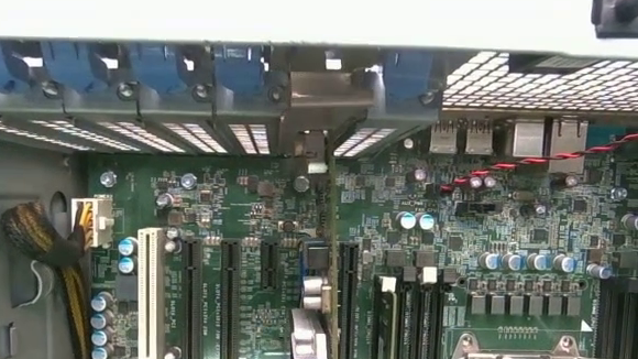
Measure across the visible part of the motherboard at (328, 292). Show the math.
Actual size: about 27.6 cm
Endpoints: (91, 280), (598, 306)
Apparent size = sqrt((598 - 91)^2 + (306 - 280)^2) = 508 px
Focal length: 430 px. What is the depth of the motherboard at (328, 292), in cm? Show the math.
Depth = focal length * actual size / apparent size = 430 * 27.6 / 508 = 23.4 cm
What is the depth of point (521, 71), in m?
0.101
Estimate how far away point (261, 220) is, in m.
0.229
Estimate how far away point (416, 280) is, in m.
0.223
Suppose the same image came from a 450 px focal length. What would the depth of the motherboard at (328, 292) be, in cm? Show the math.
Depth = focal length * actual size / apparent size = 450 * 27.6 / 508 = 24.4 cm
